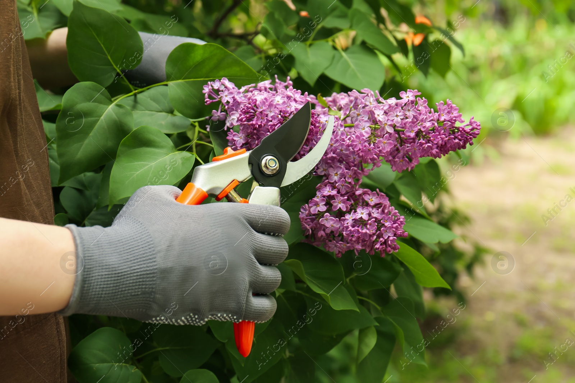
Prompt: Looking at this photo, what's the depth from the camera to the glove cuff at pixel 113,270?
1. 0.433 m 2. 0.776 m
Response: 1

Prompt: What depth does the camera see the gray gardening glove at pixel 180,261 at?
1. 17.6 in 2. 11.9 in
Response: 1

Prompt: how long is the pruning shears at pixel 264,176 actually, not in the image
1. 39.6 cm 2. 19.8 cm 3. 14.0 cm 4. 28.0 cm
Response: 2

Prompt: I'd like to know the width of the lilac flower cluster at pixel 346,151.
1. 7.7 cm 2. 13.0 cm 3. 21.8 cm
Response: 2

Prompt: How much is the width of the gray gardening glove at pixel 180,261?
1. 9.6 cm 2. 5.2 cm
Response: 1

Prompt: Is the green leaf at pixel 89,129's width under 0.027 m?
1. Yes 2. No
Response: 2

